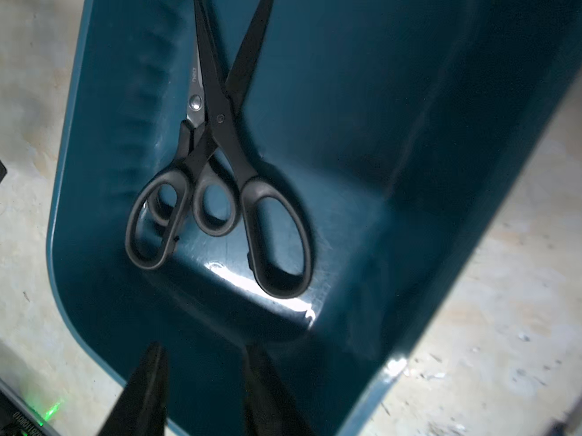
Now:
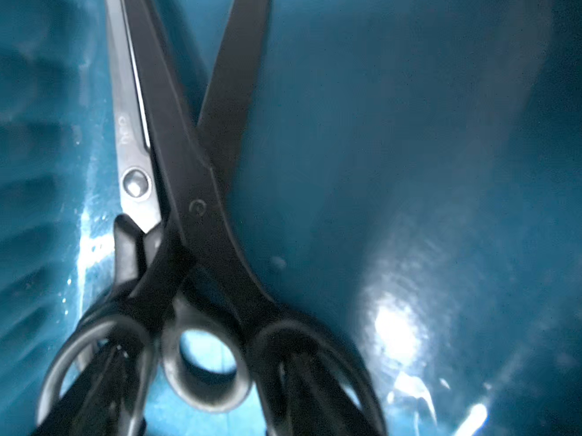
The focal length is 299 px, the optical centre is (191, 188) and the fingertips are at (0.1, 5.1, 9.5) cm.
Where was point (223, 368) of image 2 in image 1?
[226, 212]
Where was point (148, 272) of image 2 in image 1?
[193, 150]
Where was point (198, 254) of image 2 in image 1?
[219, 143]
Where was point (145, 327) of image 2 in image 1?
[188, 178]
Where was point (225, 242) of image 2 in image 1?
[232, 137]
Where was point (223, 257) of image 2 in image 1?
[231, 146]
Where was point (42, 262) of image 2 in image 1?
[143, 142]
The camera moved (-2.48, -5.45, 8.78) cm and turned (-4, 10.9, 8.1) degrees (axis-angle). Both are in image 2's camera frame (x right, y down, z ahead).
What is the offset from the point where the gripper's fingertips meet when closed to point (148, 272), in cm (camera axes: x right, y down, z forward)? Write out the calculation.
In image 1: (193, 150)
Lens distortion: small, but non-square pixels can throw off triangulation
Depth by eye ≈ 8.9 cm
Right of the camera ≈ -1.3 cm
Down from the camera ≈ 2.3 cm
From the fingertips = (right, down, depth) − fingertips = (-1.3, 2.3, 8.9) − (0.1, 5.1, 9.5) = (-1.4, -2.8, -0.6) cm
Between the fingers? no
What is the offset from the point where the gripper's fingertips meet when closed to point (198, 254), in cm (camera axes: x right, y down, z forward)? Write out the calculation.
In image 1: (219, 143)
Lens distortion: small, but non-square pixels can throw off triangulation
Depth by eye ≈ 8.3 cm
Right of the camera = (x − centre x) × depth ÷ focal length = (198 − 191) × 8.3 ÷ 299 = 0.2 cm
Down from the camera = (y − centre y) × depth ÷ focal length = (254 − 188) × 8.3 ÷ 299 = 1.8 cm
From the fingertips = (right, down, depth) − fingertips = (0.2, 1.8, 8.3) − (0.1, 5.1, 9.5) = (0.1, -3.3, -1.2) cm
Between the fingers? no
